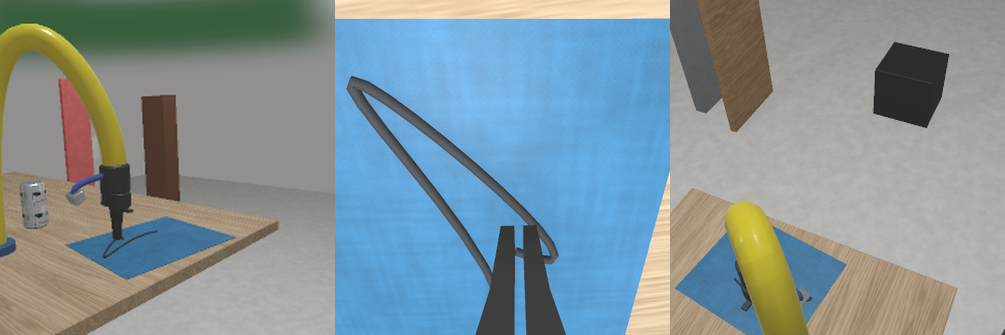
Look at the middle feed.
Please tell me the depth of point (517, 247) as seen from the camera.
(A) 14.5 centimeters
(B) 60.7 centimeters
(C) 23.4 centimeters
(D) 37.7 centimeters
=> (A)
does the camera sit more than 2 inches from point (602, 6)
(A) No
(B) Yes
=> (B)
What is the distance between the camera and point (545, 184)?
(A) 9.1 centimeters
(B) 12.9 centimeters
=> (B)
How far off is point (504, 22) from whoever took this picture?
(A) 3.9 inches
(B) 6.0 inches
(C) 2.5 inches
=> (A)
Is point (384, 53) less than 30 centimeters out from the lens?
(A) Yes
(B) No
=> (A)
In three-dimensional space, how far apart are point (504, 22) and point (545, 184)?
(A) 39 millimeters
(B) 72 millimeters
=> (B)
